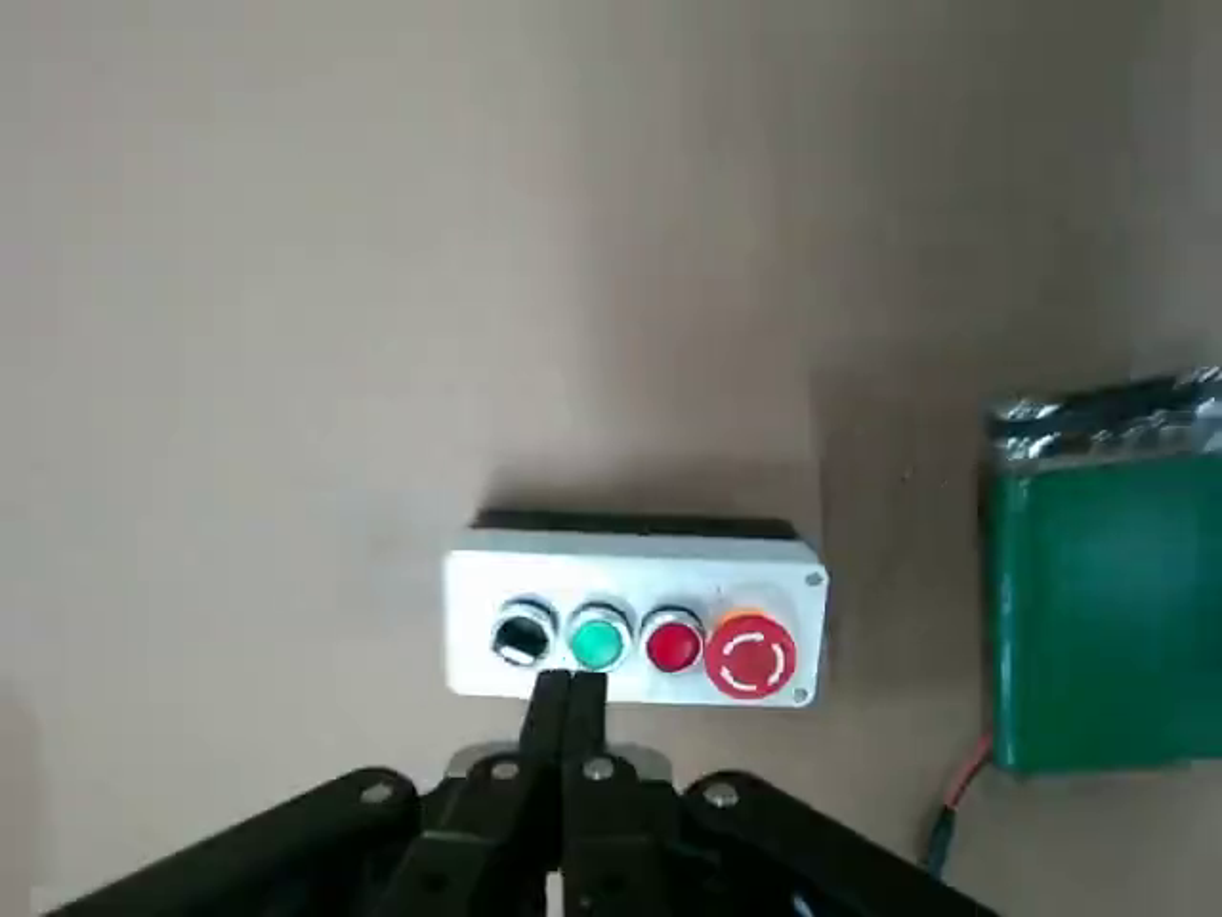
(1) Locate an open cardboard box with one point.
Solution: Open cardboard box not visible
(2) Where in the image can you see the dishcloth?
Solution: Can't see any dishcloth
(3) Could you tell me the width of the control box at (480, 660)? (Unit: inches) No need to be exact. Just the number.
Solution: 4
